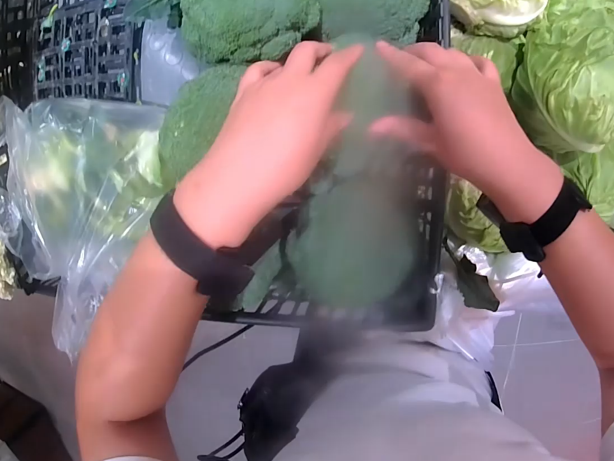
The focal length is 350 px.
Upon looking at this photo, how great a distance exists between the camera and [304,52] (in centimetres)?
23.1

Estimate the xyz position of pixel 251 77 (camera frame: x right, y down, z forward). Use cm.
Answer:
(-4.5, -11.5, 24.1)

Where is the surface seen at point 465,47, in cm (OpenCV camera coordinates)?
(17.3, -21.2, 32.4)

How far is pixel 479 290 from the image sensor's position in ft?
1.194

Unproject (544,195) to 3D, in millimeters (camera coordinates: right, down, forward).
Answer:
(161, -25, 195)

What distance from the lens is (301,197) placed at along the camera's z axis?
0.335 meters

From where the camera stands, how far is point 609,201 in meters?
0.298

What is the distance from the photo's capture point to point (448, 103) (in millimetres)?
212

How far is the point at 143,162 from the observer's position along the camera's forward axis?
12.18 inches

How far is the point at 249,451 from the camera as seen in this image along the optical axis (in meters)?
0.358

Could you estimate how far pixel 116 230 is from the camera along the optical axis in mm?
315

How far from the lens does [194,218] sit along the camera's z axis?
0.192 metres
